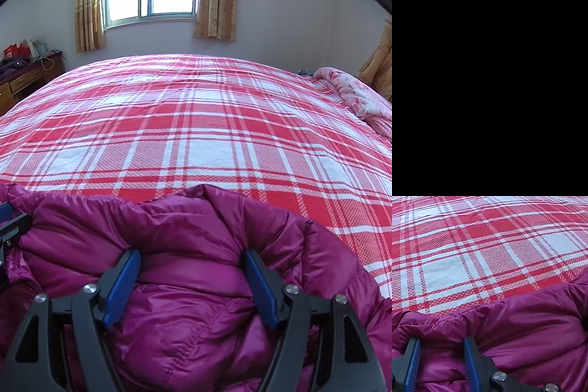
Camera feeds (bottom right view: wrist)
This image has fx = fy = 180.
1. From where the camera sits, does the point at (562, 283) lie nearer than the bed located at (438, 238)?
yep
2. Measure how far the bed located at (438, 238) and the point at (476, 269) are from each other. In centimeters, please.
about 7.8 centimeters
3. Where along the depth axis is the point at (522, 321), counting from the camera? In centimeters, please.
about 12.3 centimeters
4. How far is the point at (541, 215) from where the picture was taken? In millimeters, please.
about 274 millimeters
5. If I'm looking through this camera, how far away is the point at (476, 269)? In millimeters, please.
about 172 millimeters
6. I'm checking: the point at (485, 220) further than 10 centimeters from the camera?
yep
